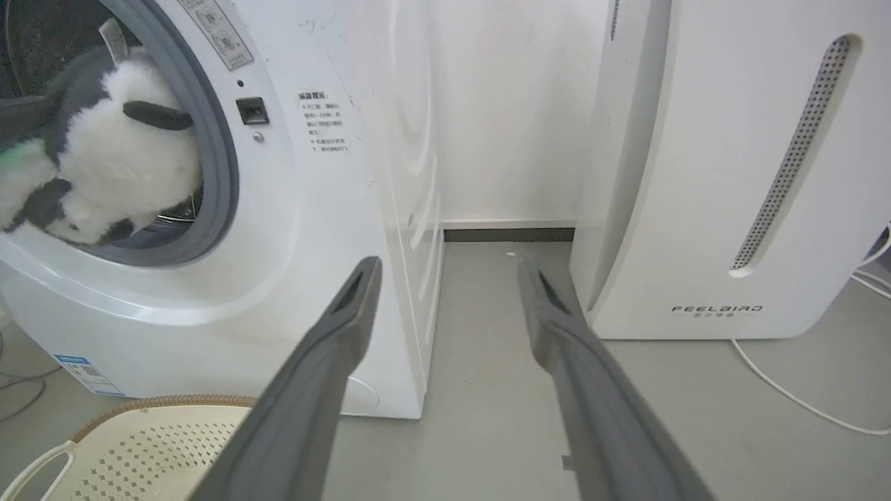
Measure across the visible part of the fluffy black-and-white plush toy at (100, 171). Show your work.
Physical span ≈ 17.7 cm
Edges: (100, 46), (100, 243)
Span in the image = 243 − 46 = 197 px
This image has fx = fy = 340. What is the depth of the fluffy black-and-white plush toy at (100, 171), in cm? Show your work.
Depth = focal length × physical span / span in the image = 340 × 17.7 / 197 = 30.5 cm
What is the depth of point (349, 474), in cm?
48.7
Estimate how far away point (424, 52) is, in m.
0.602
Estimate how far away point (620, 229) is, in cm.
52.2
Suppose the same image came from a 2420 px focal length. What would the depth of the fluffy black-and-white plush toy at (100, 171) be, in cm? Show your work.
Depth = focal length × physical span / span in the image = 2420 × 17.7 / 197 = 217.4 cm
